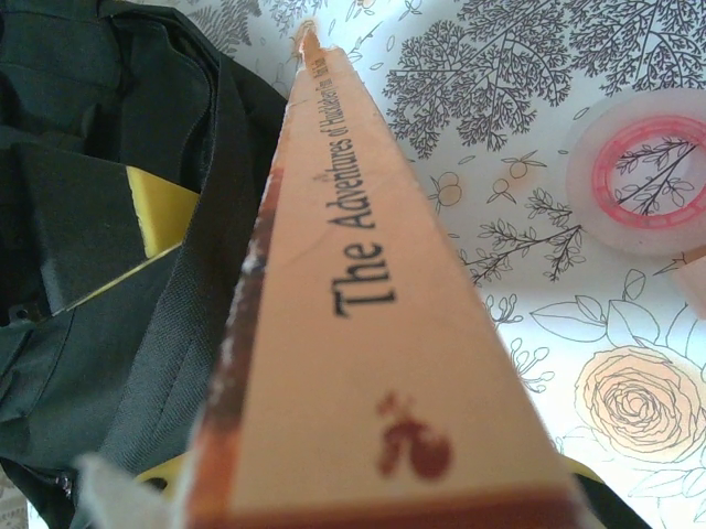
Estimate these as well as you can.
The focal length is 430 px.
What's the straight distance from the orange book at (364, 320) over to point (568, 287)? A straight line from the orange book at (364, 320) to point (568, 287) would be 12.8 centimetres long.
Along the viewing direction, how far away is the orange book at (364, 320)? The picture puts the orange book at (364, 320) at a depth of 5.4 centimetres.
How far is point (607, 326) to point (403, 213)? The distance of point (607, 326) from point (403, 213) is about 11.5 centimetres.
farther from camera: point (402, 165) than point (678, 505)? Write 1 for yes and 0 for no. 0
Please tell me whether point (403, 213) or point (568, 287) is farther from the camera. From the camera's viewpoint, the farther of point (403, 213) and point (568, 287) is point (568, 287).
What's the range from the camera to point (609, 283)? Along the camera's viewing axis, point (609, 283) is 14.8 centimetres out.
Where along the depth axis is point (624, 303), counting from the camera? Seen from the camera, point (624, 303) lies at a depth of 14.5 centimetres.
